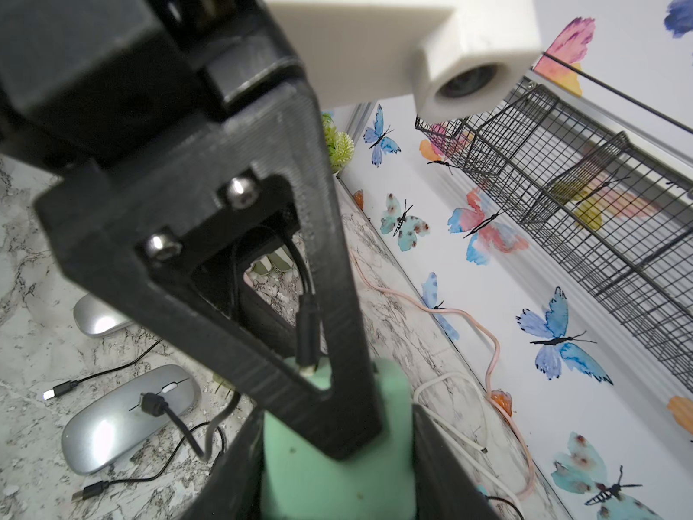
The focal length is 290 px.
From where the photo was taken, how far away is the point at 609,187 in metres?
0.41

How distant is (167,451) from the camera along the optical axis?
0.28m

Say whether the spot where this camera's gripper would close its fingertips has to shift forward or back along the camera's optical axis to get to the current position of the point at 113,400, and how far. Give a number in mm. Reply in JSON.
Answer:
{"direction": "forward", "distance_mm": 174}

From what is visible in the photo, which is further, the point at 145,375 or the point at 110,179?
the point at 145,375

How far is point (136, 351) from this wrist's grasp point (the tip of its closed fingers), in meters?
0.34

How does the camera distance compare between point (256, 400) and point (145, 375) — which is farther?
point (145, 375)

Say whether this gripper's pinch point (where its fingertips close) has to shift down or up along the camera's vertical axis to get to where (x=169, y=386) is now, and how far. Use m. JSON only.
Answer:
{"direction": "down", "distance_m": 0.075}

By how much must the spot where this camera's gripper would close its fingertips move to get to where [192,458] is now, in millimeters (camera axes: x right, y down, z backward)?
(-153, 139, -194)

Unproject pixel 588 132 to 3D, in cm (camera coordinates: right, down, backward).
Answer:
(33.3, -16.4, -42.0)

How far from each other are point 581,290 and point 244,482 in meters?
0.55

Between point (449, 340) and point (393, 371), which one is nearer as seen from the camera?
point (393, 371)

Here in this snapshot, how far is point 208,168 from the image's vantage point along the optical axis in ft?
0.19

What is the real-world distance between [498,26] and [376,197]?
698 mm

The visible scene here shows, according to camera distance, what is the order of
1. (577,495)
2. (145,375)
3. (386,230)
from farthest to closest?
(386,230) > (577,495) > (145,375)

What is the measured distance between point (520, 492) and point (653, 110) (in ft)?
1.69

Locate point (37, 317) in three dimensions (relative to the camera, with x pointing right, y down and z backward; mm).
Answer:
(-341, 59, -300)

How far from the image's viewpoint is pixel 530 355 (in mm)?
521

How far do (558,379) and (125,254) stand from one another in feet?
2.00

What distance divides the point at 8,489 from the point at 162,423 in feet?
0.36

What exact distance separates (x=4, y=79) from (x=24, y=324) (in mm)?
397

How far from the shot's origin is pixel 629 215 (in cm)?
40.1

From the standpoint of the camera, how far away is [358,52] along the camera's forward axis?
86mm

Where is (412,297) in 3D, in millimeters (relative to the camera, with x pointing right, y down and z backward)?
(140, 74, -633)

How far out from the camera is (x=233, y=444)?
3.10 inches

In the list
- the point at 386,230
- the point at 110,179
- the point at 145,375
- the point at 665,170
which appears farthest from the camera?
the point at 386,230

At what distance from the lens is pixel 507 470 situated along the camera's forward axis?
1.510 feet

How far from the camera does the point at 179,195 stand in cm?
5.8
